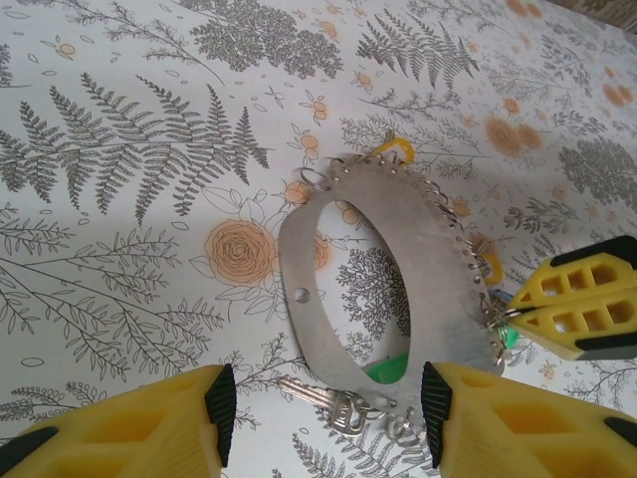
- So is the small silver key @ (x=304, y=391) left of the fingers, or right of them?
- Left.
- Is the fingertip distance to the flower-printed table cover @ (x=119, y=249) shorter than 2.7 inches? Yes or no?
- No.
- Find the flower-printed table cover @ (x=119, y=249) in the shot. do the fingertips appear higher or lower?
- Lower.
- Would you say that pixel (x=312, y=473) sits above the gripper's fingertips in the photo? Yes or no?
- No.
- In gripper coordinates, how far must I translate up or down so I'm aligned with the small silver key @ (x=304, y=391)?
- Down: 9.0 centimeters.
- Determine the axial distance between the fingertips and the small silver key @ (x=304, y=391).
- 8.0 centimeters.
